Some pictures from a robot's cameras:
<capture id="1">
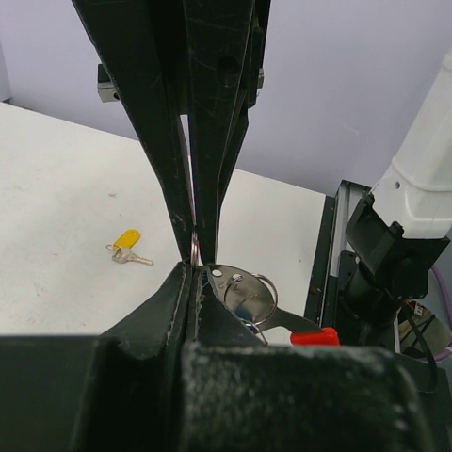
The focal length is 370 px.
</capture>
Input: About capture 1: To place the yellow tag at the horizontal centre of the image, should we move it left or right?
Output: right
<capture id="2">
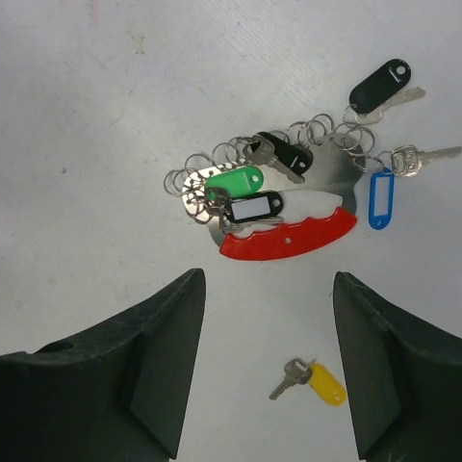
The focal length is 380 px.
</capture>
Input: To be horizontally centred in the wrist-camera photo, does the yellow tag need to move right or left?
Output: left
